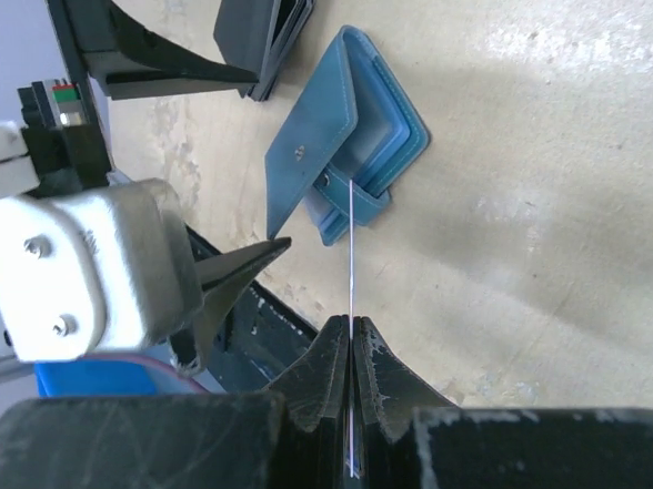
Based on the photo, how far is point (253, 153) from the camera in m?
0.366

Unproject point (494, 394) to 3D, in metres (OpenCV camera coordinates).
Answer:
(0.084, 0.074, 0.233)

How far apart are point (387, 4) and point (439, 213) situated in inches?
4.28

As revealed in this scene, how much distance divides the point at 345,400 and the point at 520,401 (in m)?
0.173

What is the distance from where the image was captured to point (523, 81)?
19.3 cm

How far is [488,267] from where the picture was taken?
22.3cm

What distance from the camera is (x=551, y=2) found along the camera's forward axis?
7.01 inches

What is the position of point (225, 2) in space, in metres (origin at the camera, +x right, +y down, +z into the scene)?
(-0.063, -0.153, 0.307)

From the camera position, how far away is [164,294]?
0.127 metres

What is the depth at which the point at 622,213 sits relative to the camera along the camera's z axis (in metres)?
0.172

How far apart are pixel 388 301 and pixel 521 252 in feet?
0.308

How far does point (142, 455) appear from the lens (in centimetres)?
3.2

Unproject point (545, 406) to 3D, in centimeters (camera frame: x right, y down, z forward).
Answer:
(10.0, 7.4, 21.2)

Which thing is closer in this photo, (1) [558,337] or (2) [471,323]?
(1) [558,337]

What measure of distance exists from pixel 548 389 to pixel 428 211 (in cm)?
10.2

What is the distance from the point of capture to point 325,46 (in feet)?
0.927

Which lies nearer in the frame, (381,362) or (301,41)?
(381,362)

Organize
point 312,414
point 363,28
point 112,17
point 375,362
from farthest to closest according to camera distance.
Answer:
point 363,28 > point 112,17 > point 375,362 > point 312,414

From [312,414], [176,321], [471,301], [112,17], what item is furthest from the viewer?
[471,301]

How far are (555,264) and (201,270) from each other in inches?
6.57

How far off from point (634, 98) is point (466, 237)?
3.63 inches

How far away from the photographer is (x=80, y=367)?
633 mm

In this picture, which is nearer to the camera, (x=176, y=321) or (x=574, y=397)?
(x=176, y=321)
